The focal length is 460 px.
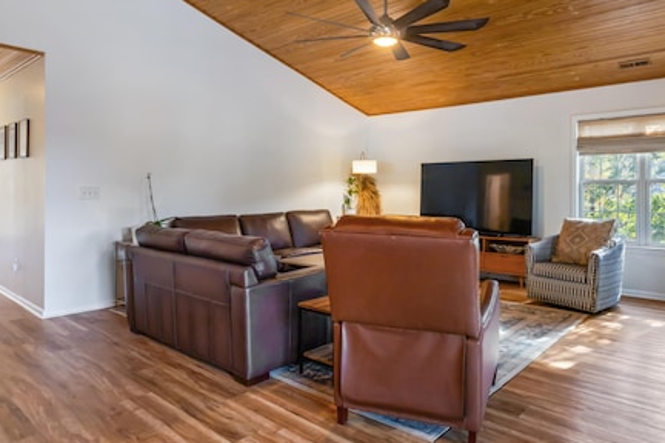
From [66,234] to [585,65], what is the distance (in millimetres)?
5637

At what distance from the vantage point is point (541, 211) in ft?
18.3

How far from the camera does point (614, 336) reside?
3664 mm

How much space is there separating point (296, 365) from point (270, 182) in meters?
3.56

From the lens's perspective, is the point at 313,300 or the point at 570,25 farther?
the point at 570,25

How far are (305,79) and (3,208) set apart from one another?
3993 mm

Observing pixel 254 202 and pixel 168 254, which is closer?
pixel 168 254

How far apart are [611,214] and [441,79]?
106 inches

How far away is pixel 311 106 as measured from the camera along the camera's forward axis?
269 inches

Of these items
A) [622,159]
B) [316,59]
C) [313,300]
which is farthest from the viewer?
[316,59]

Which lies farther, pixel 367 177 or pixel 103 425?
pixel 367 177

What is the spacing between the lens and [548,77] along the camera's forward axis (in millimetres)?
5036

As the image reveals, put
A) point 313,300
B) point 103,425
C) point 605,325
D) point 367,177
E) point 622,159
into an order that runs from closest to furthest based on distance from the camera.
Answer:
point 103,425, point 313,300, point 605,325, point 622,159, point 367,177

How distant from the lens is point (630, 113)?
188 inches

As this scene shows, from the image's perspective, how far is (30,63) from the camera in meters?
4.93

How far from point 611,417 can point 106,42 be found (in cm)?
543

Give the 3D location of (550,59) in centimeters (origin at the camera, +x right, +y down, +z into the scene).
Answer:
(239, -178, 464)

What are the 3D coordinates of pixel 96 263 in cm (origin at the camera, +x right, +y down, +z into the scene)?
(-238, 41, 504)

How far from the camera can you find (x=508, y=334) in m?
3.79

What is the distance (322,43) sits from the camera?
5.53 m

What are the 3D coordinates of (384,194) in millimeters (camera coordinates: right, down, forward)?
(884, -457, 7493)

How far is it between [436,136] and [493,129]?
0.94 m

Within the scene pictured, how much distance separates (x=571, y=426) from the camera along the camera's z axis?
2.32 m
